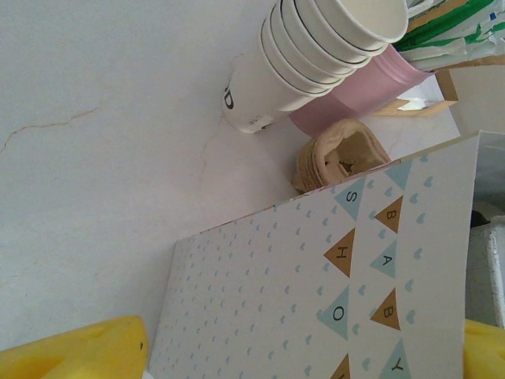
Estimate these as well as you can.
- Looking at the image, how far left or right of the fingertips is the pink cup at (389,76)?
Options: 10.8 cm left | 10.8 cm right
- 10.8 cm right
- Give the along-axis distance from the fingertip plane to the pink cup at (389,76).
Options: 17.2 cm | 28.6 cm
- 28.6 cm
